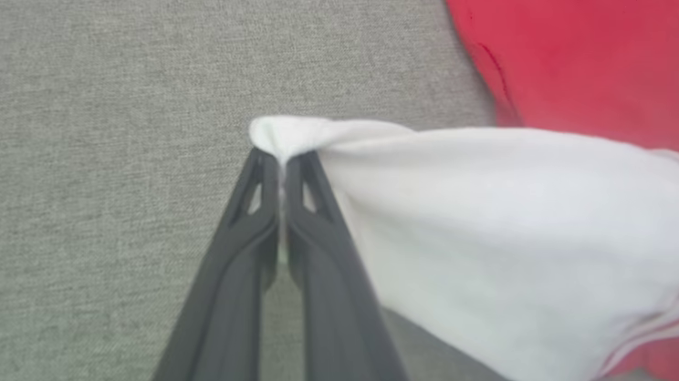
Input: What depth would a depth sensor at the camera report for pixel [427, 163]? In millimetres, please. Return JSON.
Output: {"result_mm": 103}
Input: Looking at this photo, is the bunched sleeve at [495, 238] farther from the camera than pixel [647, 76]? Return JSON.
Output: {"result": false}
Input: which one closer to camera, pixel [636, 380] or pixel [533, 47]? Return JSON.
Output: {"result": "pixel [636, 380]"}
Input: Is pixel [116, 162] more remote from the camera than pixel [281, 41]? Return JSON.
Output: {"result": false}
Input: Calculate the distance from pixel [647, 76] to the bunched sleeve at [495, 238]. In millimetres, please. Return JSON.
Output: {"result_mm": 151}
